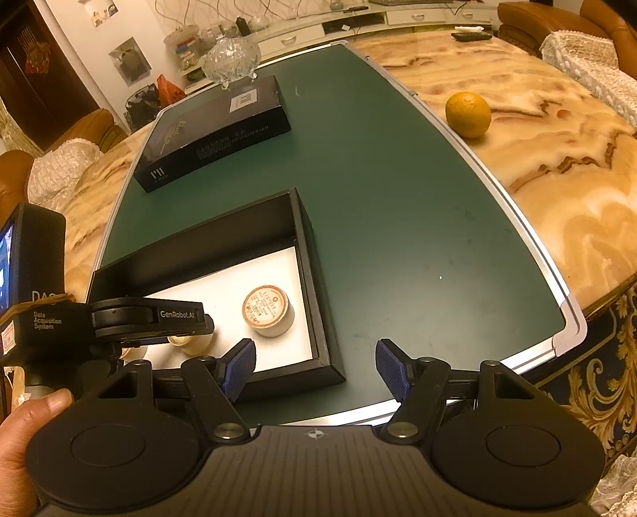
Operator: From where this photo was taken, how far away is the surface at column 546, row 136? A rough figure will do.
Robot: Close to 31 centimetres.
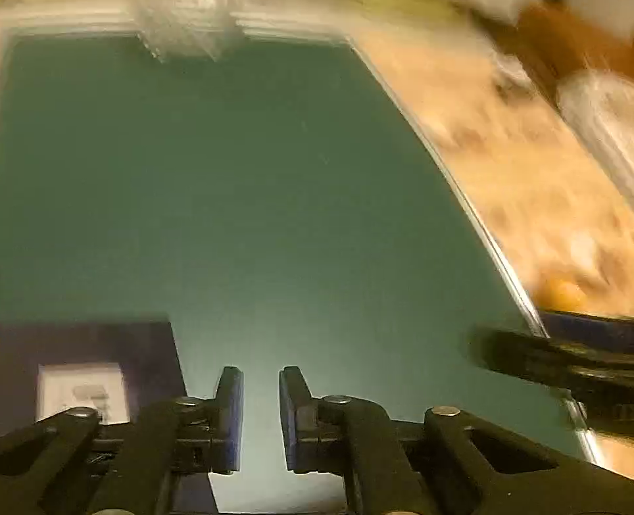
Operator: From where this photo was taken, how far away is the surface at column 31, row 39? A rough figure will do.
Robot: Close to 54 centimetres.
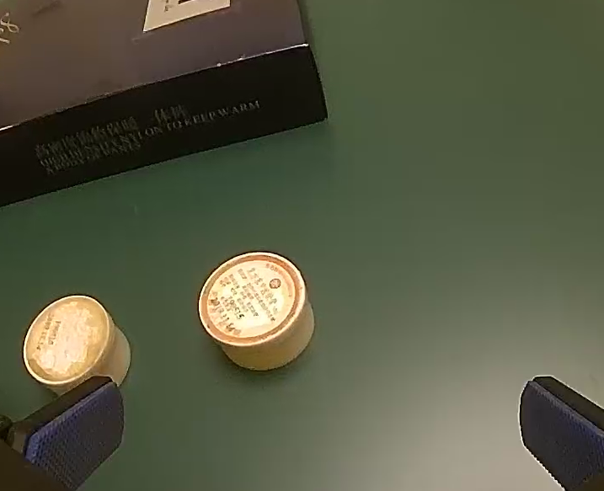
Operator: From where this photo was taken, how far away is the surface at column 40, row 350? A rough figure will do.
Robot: Close to 24 centimetres.
